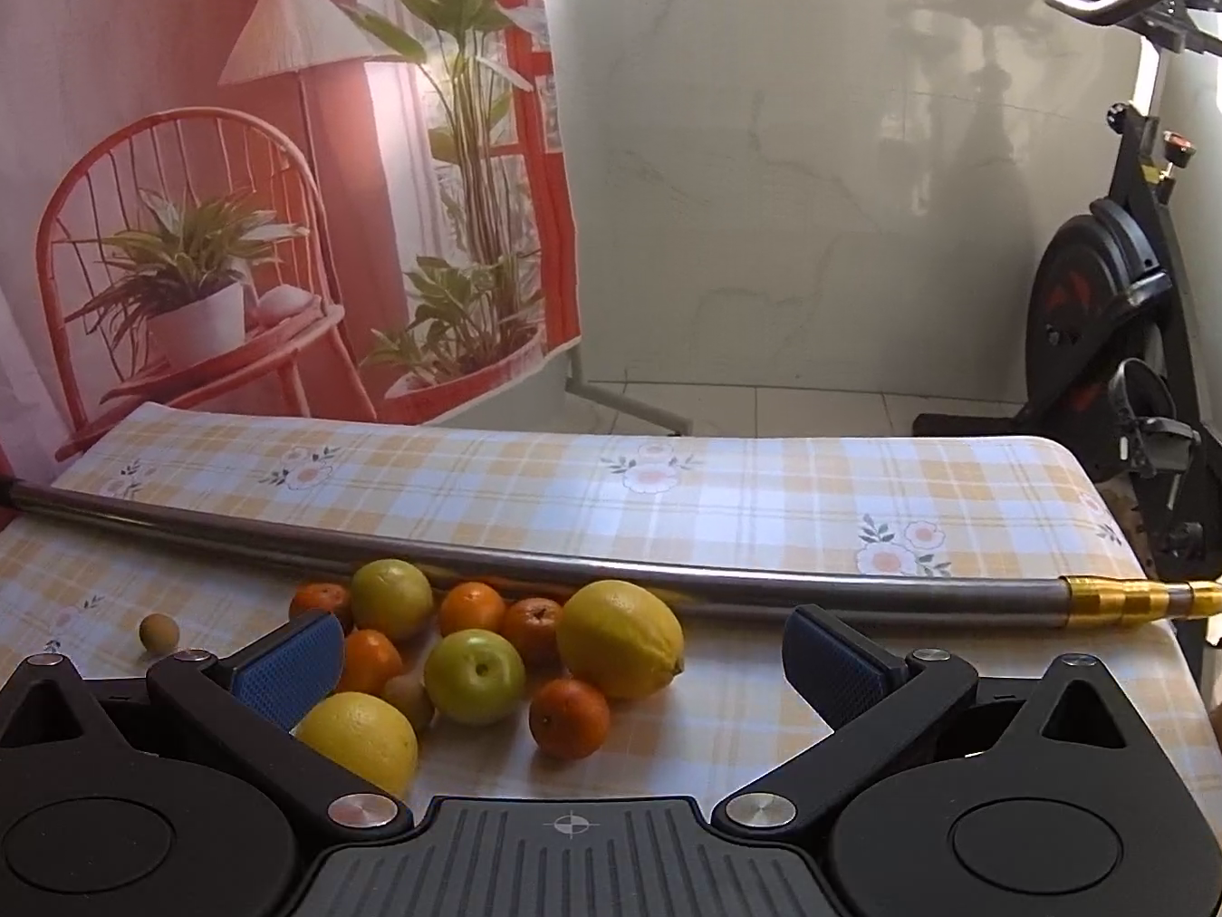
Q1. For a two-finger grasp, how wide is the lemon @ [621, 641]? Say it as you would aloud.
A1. sixty-two millimetres

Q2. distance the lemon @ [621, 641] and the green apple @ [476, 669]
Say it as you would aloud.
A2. sixty-eight millimetres

